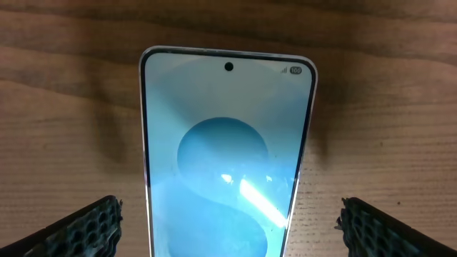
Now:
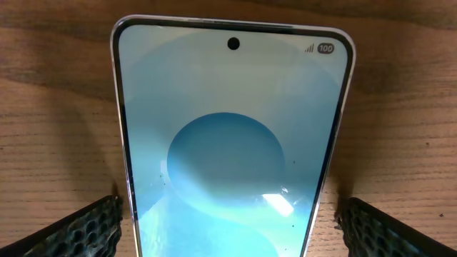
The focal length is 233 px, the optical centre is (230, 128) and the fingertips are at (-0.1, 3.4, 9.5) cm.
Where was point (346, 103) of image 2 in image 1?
[314, 111]
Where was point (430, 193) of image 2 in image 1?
[388, 184]
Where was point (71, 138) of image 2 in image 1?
[101, 138]
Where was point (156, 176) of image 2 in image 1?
[167, 167]
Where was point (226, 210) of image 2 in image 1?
[223, 197]
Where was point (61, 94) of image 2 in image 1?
[96, 103]
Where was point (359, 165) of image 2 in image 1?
[329, 161]
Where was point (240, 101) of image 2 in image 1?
[234, 109]
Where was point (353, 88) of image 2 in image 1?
[318, 99]
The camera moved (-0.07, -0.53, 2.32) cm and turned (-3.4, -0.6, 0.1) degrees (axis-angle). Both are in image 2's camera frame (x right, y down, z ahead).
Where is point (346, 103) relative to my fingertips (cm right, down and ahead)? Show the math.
Match in image 1: (314, 111)
Lens distortion: small
Corrected for the turn = (314, 111) rotated by (3.4, 0.6, -0.1) degrees = (317, 97)
Shift in x = 317 − 346 = -29 px
Pixels from centre = 317 − 230 = 87 px
Depth = (focal length × move right − pixels from centre × move ahead) ÷ shift = (233 × (-0.07) − 87 × 2.32) ÷ (-29) = (-16.31 − 201.84) ÷ (-29) = -218.15 ÷ (-29) = 7.5 cm
Right of the camera = (x − centre x) × depth ÷ focal length = (346 − 230) × 7.5 ÷ 233 = 3.7 cm
Down from the camera = (y − centre y) × depth ÷ focal length = (103 − 128) × 7.5 ÷ 233 = -0.8 cm
From the fingertips = (right, down, depth) − fingertips = (3.7, -0.8, 7.5) − (-0.1, 3.4, 9.5) = (3.8, -4.2, -2.0) cm
Would closing now pinch that exact spot? no
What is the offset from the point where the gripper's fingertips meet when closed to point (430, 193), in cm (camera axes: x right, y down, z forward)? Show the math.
Match in image 1: (388, 184)
Lens distortion: small
Corrected for the turn = (388, 184) rotated by (3.4, 0.6, -0.1) degrees = (390, 170)
Shift in x = 390 − 430 = -40 px
Pixels from centre = 390 − 230 = 160 px
Depth = (focal length × move right − pixels from centre × move ahead) ÷ shift = (233 × (-0.07) − 160 × 2.32) ÷ (-40) = (-16.31 − 371.2) ÷ (-40) = -387.51 ÷ (-40) = 9.7 cm
Right of the camera ≈ 8.5 cm
Down from the camera ≈ 2.7 cm
From the fingertips = (right, down, depth) − fingertips = (8.5, 2.7, 9.7) − (-0.1, 3.4, 9.5) = (8.6, -0.7, 0.2) cm
Would closing now pinch that exact spot? no
